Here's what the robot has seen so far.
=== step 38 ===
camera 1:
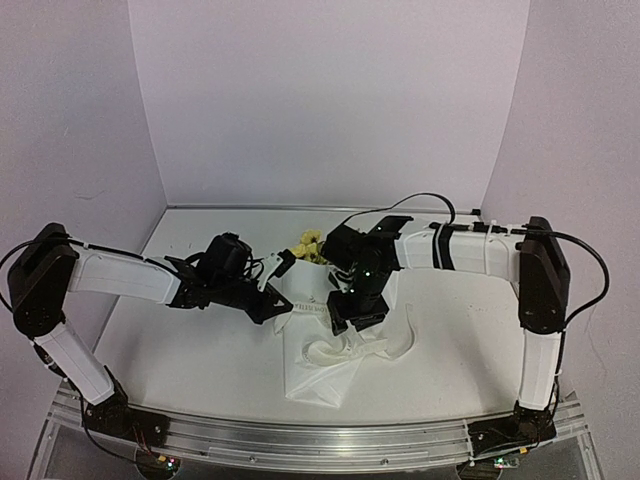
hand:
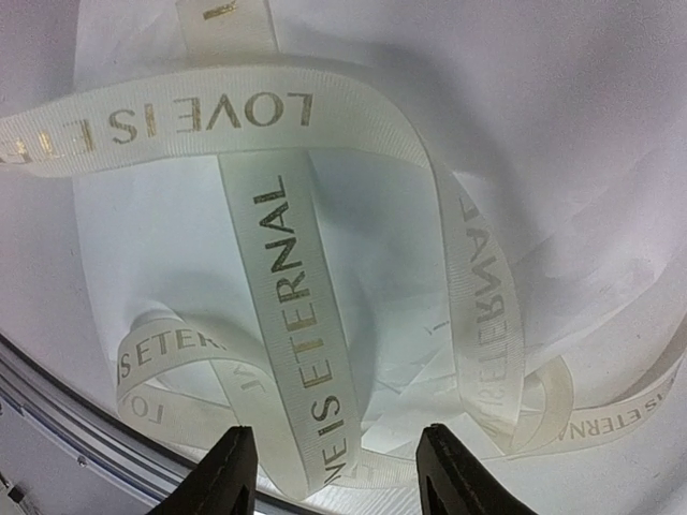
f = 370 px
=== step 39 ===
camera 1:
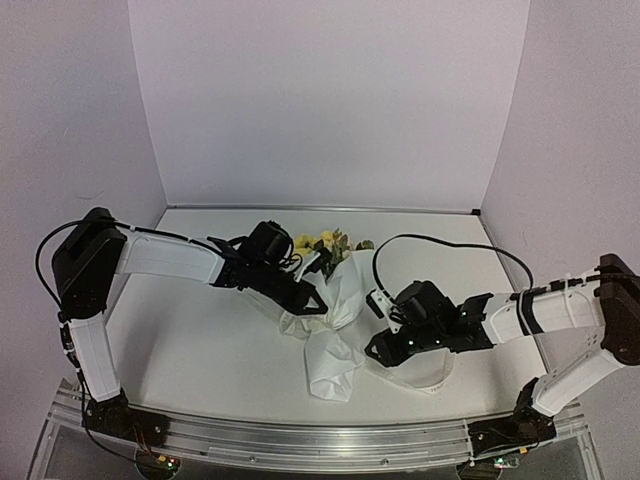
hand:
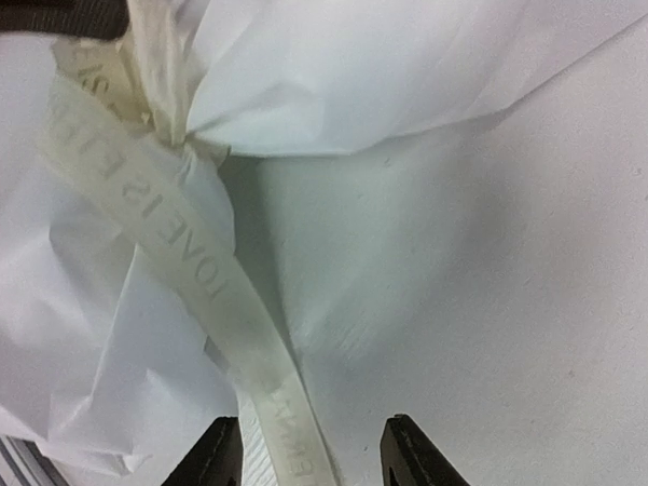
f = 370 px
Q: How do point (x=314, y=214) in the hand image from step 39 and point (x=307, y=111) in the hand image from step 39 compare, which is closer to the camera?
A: That would be point (x=307, y=111) in the hand image from step 39.
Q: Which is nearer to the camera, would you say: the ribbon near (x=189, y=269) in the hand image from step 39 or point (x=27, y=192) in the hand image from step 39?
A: Point (x=27, y=192) in the hand image from step 39, by the look of it.
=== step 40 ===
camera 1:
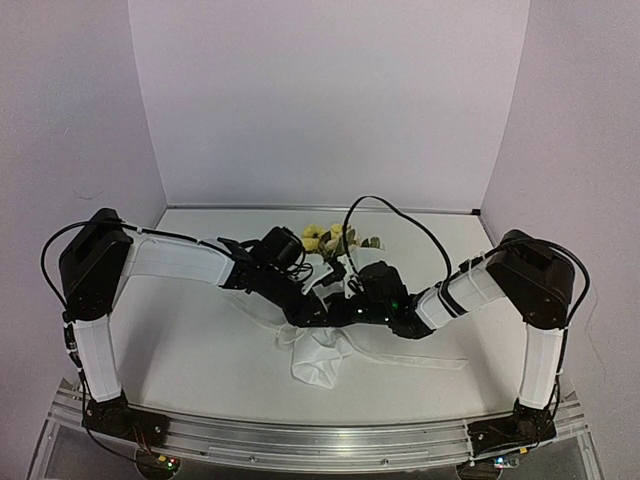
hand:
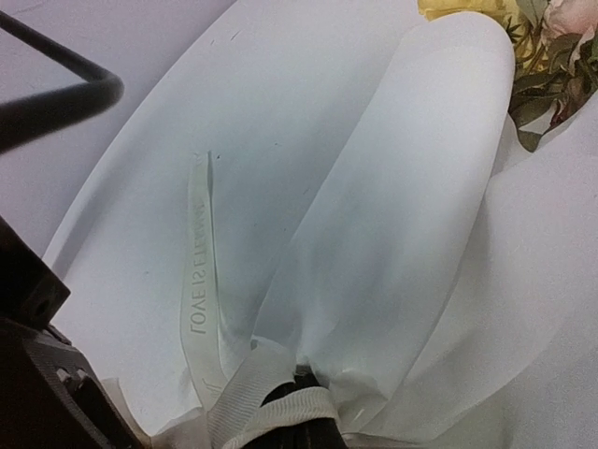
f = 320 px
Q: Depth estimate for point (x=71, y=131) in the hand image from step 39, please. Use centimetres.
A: It's roughly 8.5 centimetres from the lens.
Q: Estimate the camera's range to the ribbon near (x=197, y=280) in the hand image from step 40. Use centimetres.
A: It's about 22.0 centimetres away.
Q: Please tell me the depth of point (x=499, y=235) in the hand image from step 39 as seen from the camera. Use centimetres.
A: It's 14.0 centimetres away.
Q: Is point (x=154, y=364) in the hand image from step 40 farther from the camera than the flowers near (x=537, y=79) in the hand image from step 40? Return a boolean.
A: true
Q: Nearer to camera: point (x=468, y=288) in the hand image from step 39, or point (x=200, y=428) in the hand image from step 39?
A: Point (x=200, y=428) in the hand image from step 39, it seems.
